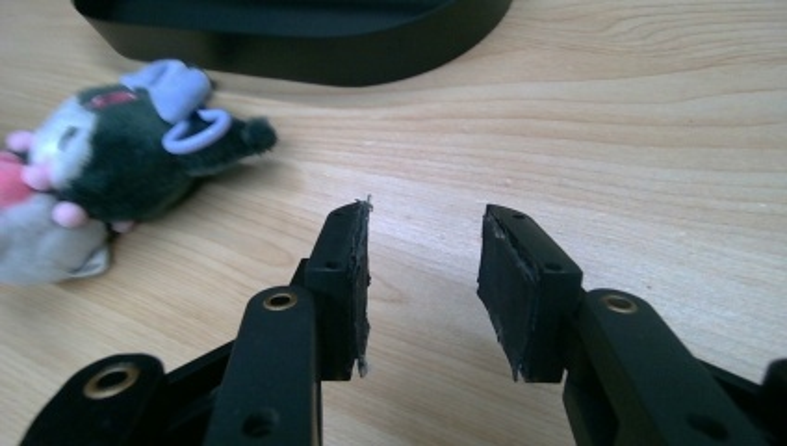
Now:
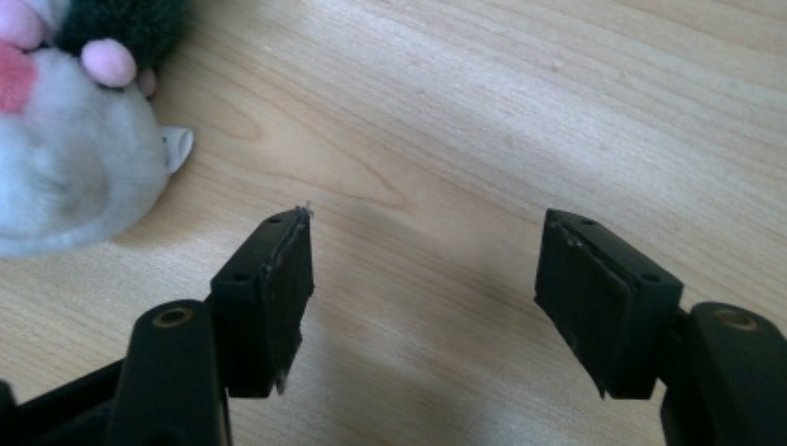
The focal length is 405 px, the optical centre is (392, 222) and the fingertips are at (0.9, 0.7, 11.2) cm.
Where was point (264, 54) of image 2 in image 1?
[293, 208]
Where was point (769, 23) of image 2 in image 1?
[666, 129]
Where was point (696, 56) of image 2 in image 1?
[616, 159]
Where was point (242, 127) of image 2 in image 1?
[280, 258]
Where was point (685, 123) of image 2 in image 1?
[624, 203]
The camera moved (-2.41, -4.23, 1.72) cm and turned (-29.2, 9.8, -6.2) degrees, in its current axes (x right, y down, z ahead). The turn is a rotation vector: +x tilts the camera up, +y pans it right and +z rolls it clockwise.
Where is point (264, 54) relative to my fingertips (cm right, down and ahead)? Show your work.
Match in image 1: (293, 208)
Lens distortion: small
Without the rotation = (293, 208) rotated by (29.2, -9.8, 6.2) degrees = (204, -52)
Parallax in y = -52 - 54 = -106 px
Pixels from centre = -52 - 222 = -274 px
Depth = (focal length * move down - pixels from centre * move ahead) / parallax = (405 * (-4.23) - (-274) * 1.72) / (-106) = (-1713.15 - (-471.28)) / (-106) = -1241.87 / (-106) = 11.7 cm
Right of the camera = (x - centre x) * depth / focal length = (264 - 392) * 11.7 / 405 = -3.7 cm
Down from the camera = (y - centre y) * depth / focal length = (54 - 222) * 11.7 / 405 = -4.9 cm
Offset = (right, down, depth) - fingertips = (-3.7, -4.9, 11.7) - (0.9, 0.7, 11.2) = (-4.6, -5.6, 0.5) cm
Would closing now pinch that exact spot? no
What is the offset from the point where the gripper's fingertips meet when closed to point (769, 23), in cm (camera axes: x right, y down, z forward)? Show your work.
Match in image 1: (666, 129)
Lens distortion: small
Without the rotation = (666, 129) rotated by (29.2, -9.8, 6.2) degrees = (651, -79)
Parallax in x = 651 - 769 = -118 px
Pixels from centre = 651 - 392 = 259 px
Depth = (focal length * move right - pixels from centre * move ahead) / parallax = (405 * (-2.41) - 259 * 1.72) / (-118) = (-976.05 - 445.48) / (-118) = -1421.53 / (-118) = 12.0 cm
Right of the camera = (x - centre x) * depth / focal length = (769 - 392) * 12.0 / 405 = 11.2 cm
Down from the camera = (y - centre y) * depth / focal length = (23 - 222) * 12.0 / 405 = -5.9 cm
Offset = (right, down, depth) - fingertips = (11.2, -5.9, 12.0) - (0.9, 0.7, 11.2) = (10.3, -6.6, 0.8) cm
Would closing now pinch that exact spot? no
